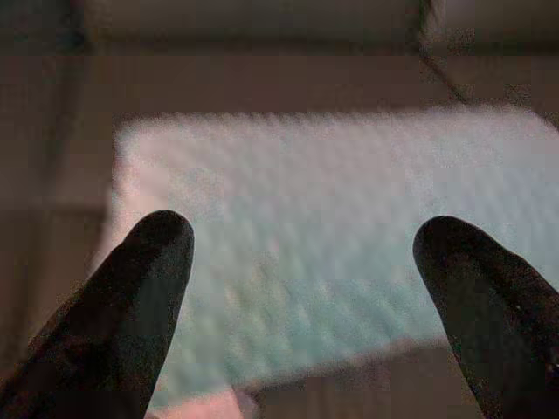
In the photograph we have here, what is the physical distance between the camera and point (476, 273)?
0.075 m

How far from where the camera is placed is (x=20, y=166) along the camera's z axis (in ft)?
1.154

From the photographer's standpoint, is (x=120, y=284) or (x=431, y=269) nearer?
(x=120, y=284)

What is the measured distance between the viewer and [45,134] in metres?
0.379

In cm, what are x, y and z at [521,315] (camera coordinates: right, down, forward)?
(4.3, 1.9, 6.2)

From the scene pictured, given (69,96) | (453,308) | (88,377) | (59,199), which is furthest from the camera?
(69,96)

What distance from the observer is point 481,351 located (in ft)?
0.238

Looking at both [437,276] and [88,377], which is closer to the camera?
[88,377]

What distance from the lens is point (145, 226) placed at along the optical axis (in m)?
0.089

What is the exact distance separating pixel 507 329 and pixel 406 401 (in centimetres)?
24.0

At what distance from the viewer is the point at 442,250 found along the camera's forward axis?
0.296 ft

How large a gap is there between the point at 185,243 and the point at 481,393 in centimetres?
7.7

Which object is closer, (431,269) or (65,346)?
(65,346)

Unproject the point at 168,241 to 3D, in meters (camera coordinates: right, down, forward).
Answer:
(-0.028, 0.007, 0.084)

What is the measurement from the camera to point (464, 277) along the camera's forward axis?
3.11 inches

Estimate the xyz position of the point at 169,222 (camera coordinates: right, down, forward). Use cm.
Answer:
(-3.0, 0.3, 9.3)

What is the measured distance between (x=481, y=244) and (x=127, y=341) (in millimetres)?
78

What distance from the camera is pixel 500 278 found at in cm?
7.0

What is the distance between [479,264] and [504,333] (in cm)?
1.5

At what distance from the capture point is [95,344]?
0.183ft

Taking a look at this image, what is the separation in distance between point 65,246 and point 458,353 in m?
0.326

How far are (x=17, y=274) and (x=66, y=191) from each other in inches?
3.65

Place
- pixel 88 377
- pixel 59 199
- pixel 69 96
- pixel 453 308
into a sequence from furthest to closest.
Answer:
pixel 69 96 → pixel 59 199 → pixel 453 308 → pixel 88 377
